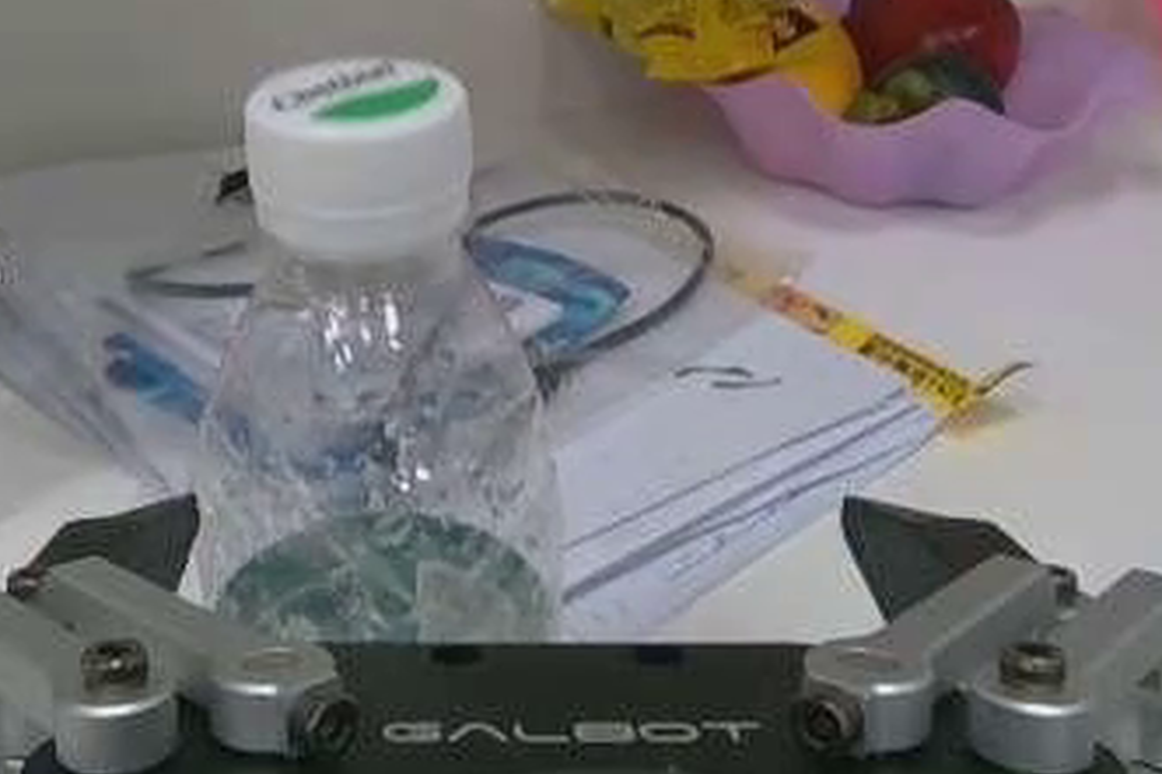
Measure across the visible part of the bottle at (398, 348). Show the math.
Real size ≈ 4.8 cm
Opposite edges: (225, 348), (523, 348)
Apparent size = 523 − 225 = 298 px
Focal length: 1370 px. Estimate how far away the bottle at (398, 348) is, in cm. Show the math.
Depth = focal length × real size / apparent size = 1370 × 4.8 / 298 = 22.1 cm
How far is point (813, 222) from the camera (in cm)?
55.6
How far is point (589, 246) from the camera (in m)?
0.481
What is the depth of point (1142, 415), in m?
0.427
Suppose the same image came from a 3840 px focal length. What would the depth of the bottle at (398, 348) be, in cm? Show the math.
Depth = focal length × real size / apparent size = 3840 × 4.8 / 298 = 61.9 cm
